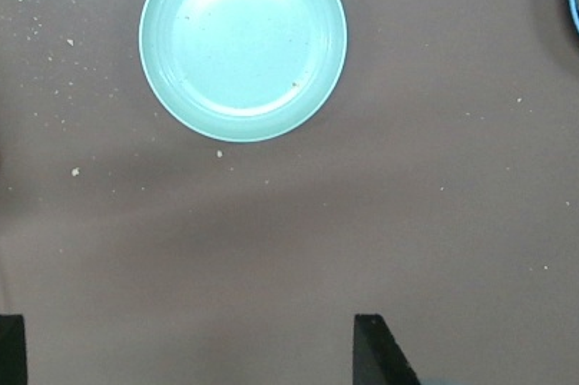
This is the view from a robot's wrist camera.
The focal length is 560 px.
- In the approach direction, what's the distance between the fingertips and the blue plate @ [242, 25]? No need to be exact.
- 16 inches
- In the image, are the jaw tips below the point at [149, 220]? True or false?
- true
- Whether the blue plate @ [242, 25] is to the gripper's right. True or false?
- true
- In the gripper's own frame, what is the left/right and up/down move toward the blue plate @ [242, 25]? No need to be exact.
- right 1 inch and up 5 inches
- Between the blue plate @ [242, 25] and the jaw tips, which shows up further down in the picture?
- the jaw tips
